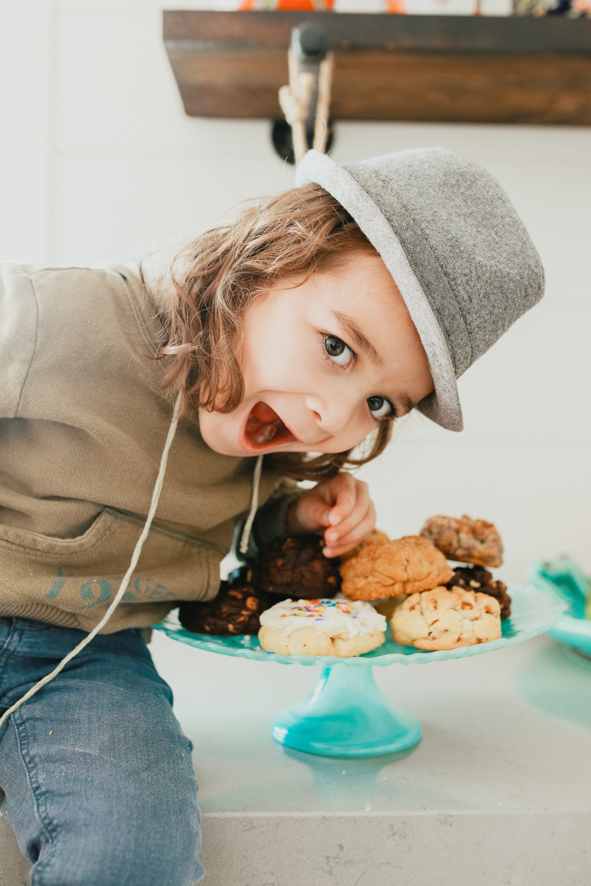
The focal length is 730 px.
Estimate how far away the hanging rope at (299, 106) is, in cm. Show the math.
Edge pixels: (331, 51), (296, 165)
True span ≈ 16.1 cm
Apparent span = √((331 - 296)² + (165 - 51)²) = 119 px
Distance from the camera = focal length · true span / apparent span = 730 · 16.1 / 119 = 98.8 cm
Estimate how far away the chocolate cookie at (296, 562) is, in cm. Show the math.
Edge pixels: (255, 566), (339, 566)
True span ≈ 9.0 cm
Apparent span = 339 - 255 = 84 px
Distance from the camera = focal length · true span / apparent span = 730 · 9.0 / 84 = 78.2 cm
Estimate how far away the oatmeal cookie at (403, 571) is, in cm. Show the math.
Edge pixels: (341, 587), (452, 569)
True span ≈ 11.6 cm
Apparent span = √((452 - 341)² + (587 - 569)²) = 112 px
Distance from the camera = focal length · true span / apparent span = 730 · 11.6 / 112 = 75.6 cm
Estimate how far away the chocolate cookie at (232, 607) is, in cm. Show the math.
Edge pixels: (181, 604), (265, 610)
True span ≈ 8.6 cm
Apparent span = √((265 - 181)² + (610 - 604)²) = 84 px
Distance from the camera = focal length · true span / apparent span = 730 · 8.6 / 84 = 74.7 cm
